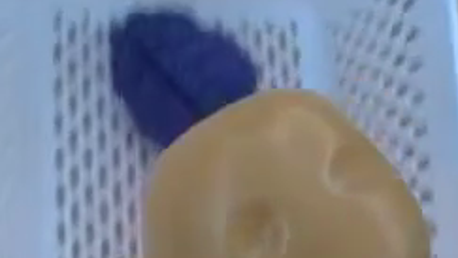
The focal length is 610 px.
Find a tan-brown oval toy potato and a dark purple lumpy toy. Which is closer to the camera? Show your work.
Tan-brown oval toy potato: pixel (287, 255), depth ≈ 7.8 cm
Dark purple lumpy toy: pixel (185, 70), depth ≈ 20.8 cm
Depths: 7.8 < 20.8
Closer to the camera: tan-brown oval toy potato
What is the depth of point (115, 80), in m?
0.22
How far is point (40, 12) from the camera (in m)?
0.24
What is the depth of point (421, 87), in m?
0.20
